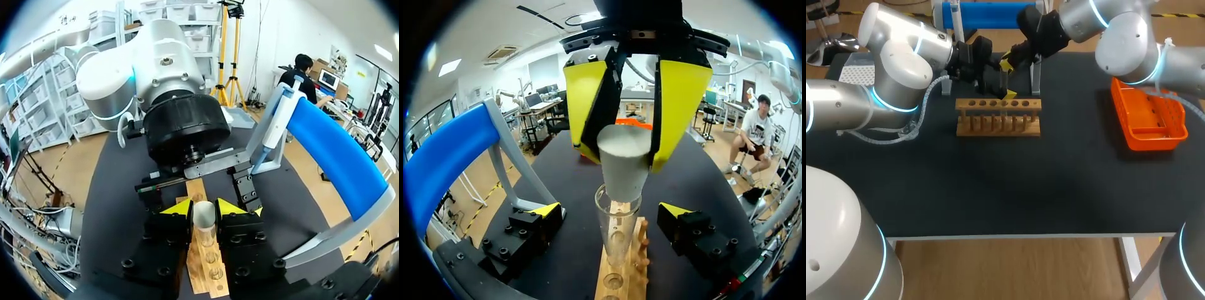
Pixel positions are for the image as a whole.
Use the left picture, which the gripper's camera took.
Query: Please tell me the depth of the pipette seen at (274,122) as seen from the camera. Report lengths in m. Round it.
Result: 0.23 m
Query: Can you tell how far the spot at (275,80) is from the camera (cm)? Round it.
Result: 205 cm
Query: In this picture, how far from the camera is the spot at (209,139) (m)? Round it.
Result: 0.10 m
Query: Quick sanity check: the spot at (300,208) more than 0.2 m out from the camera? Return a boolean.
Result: true
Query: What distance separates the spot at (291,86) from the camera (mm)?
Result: 1226 mm
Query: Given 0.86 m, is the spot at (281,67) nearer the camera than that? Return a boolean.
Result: false
